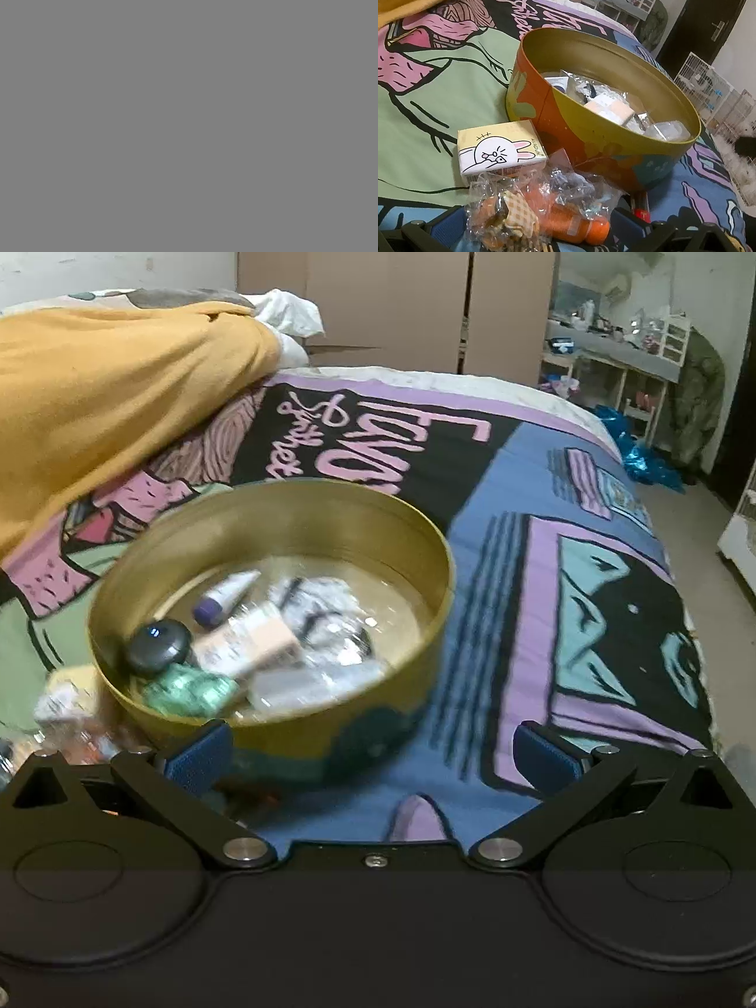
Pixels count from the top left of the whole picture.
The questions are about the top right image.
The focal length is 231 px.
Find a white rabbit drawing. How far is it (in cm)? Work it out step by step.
Position in the image: (497, 149)
Edges: (459, 157), (525, 147)
Apparent size = √((525 - 459)² + (157 - 147)²) = 67 px
Actual size ≈ 5.8 cm
Distance = focal length · actual size / apparent size = 231 · 5.8 / 67 = 20.0 cm
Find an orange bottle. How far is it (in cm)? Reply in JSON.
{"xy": [543, 212], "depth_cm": 18.0}
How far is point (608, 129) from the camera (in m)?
0.187
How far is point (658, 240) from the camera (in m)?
0.077
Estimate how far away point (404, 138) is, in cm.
20.2
